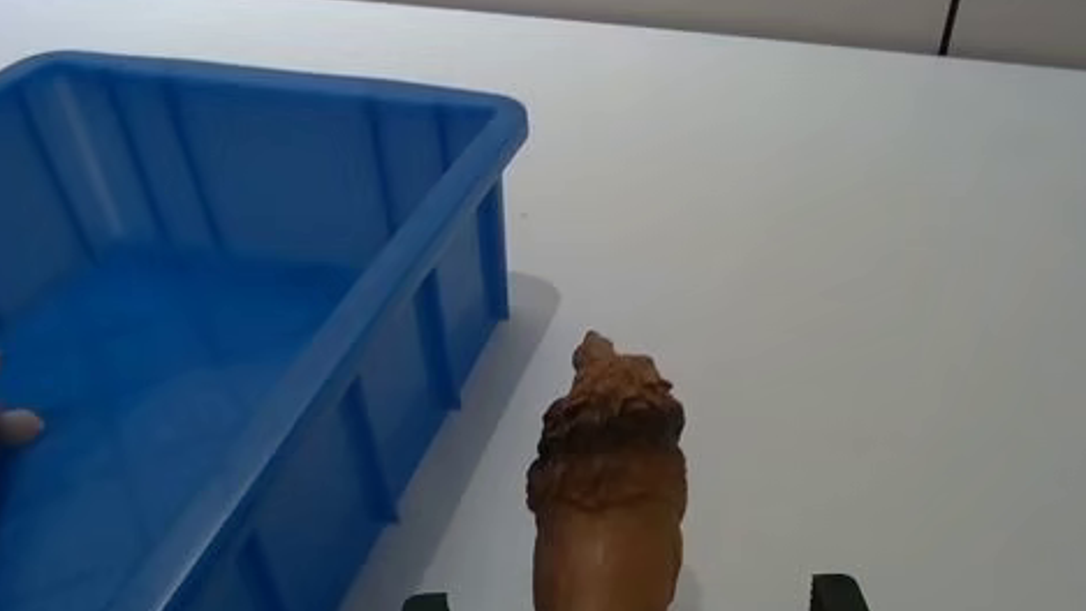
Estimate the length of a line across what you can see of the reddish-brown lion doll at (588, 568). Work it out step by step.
Real span ≈ 3.0 cm
Opposite edges: (533, 567), (679, 570)
Apparent span = √((679 - 533)² + (570 - 567)²) = 146 px
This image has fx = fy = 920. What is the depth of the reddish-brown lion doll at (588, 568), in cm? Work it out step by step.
Distance = focal length · real span / apparent span = 920 · 3.0 / 146 = 18.9 cm
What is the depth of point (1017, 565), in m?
0.237
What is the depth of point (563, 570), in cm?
17.5
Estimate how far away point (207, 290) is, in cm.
32.2
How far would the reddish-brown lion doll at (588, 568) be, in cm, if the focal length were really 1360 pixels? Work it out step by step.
Distance = focal length · real span / apparent span = 1360 · 3.0 / 146 = 27.9 cm
